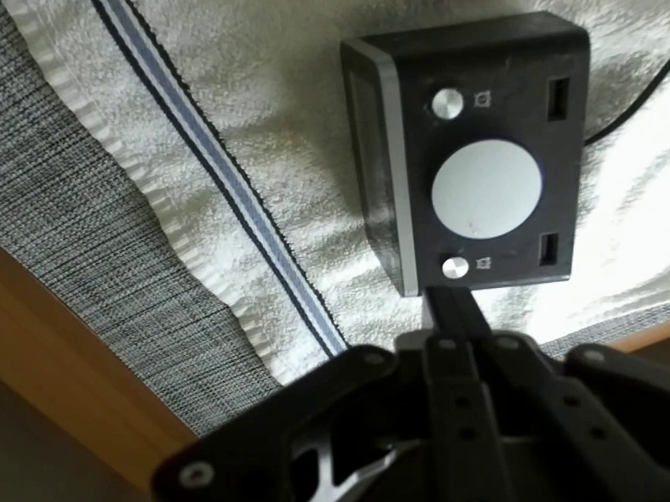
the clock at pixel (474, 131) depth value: 0.177 metres.
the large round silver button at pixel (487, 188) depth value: 0.184 metres.
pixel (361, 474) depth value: 0.115 metres.
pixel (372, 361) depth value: 0.117 metres.
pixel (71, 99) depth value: 0.240 metres.
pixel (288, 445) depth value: 0.093 metres.
